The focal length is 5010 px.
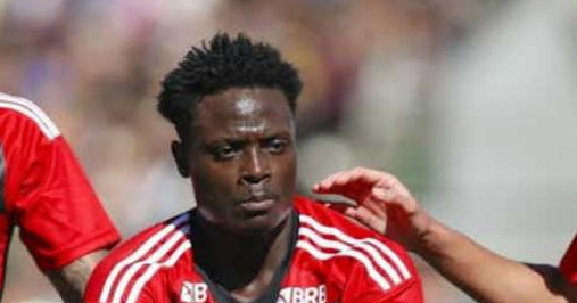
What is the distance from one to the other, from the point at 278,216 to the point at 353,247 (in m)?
0.44

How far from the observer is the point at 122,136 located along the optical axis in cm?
3585

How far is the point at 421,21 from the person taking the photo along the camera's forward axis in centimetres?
3724

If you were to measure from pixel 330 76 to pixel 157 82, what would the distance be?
1.77m

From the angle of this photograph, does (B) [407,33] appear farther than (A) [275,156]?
Yes

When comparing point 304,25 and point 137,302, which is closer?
point 137,302

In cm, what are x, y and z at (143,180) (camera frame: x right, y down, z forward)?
(-101, 20, 3488)

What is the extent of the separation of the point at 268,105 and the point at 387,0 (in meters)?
23.5

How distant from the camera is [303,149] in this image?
35.3m

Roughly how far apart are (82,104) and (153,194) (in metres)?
3.11

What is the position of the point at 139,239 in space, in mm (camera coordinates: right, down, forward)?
(-419, 248, 14076)

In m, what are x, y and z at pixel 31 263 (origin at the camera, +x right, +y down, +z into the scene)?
(-1.50, 0.65, 29.26)

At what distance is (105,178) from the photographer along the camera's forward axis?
1374 inches

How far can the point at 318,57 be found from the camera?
3642cm

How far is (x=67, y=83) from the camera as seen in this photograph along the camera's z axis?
126 feet

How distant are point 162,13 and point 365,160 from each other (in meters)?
4.08

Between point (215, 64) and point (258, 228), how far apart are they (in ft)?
1.85

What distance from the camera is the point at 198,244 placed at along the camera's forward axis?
550 inches

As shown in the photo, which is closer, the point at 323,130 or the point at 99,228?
the point at 99,228

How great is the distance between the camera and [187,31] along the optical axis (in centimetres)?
3820

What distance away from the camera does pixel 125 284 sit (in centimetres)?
1380
